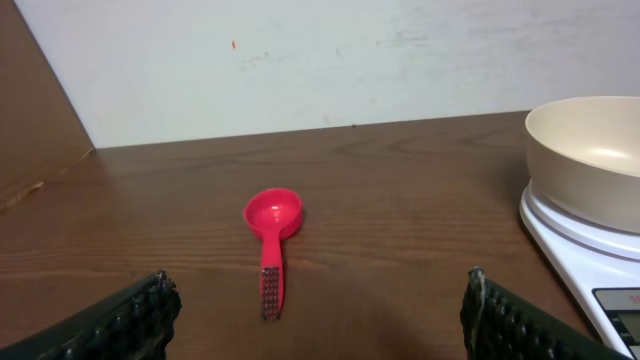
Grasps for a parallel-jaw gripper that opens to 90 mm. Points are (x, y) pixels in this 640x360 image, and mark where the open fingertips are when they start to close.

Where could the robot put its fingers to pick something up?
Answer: [[252, 252], [294, 252]]

